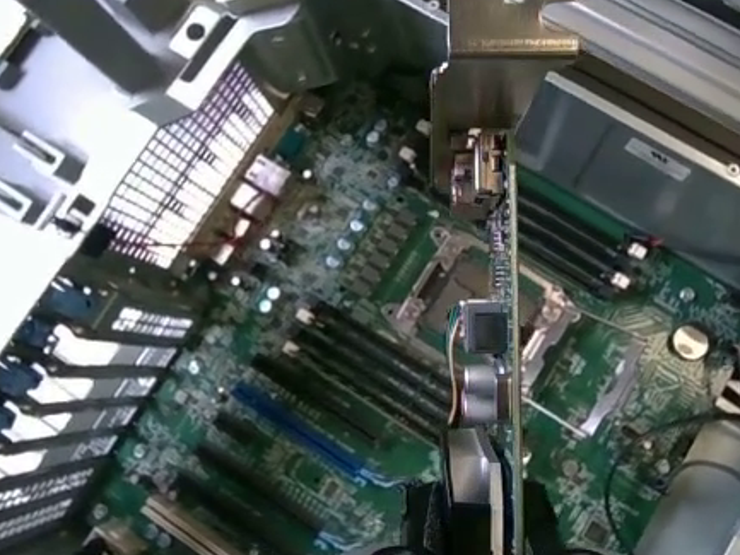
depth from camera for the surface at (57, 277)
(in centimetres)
28.4
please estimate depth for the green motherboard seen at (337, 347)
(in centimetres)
40.7
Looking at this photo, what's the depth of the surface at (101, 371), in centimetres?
35.2
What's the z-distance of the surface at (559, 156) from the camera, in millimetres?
359
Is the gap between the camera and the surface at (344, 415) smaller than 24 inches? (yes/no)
Yes
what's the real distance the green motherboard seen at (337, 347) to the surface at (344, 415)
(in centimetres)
4.1
